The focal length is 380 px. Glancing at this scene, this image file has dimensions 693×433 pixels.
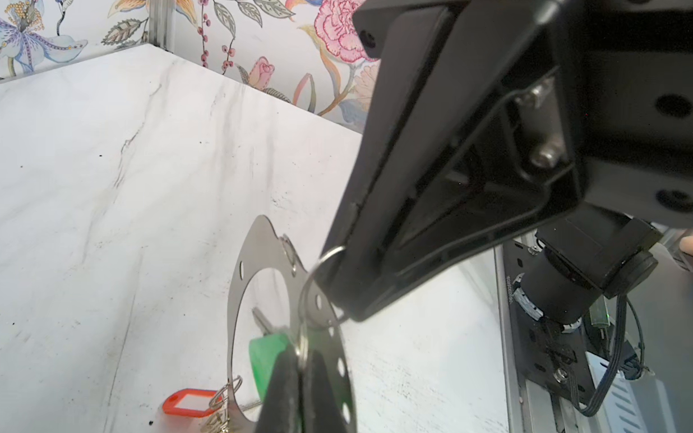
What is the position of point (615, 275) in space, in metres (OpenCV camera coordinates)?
(0.235, 0.045, 0.378)

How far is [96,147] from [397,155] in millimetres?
469

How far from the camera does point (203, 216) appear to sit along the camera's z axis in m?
0.408

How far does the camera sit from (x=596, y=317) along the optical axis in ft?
1.628

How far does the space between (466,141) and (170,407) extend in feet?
0.893

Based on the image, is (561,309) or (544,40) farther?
(561,309)

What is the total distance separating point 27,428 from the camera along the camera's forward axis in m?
0.234

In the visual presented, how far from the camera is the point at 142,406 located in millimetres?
266

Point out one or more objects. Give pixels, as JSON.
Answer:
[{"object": "keyring", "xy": [261, 238]}]

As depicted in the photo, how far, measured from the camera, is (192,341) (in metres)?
0.310

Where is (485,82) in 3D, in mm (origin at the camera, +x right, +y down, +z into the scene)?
(31, -29, 87)

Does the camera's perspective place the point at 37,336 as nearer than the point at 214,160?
Yes

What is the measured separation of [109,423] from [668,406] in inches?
19.65

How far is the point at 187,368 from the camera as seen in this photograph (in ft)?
0.965

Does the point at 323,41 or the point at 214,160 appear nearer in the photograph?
the point at 214,160

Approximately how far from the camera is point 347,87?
720 mm

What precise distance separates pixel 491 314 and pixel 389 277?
14.97 inches

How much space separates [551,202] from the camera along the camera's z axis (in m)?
0.120
